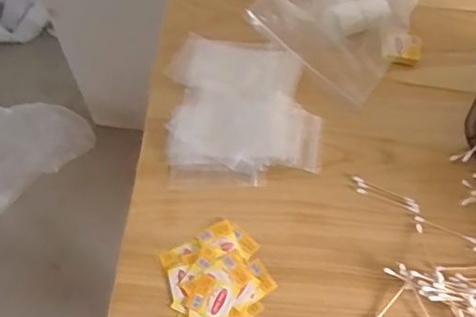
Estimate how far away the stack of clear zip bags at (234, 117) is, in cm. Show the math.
Edge pixels: (167, 124), (321, 124)
Real size ≈ 18.0 cm
Size in the image = 321 - 167 = 154 px
Focal length ≈ 560 px
Depth = focal length × real size / size in the image = 560 × 18.0 / 154 = 65.5 cm
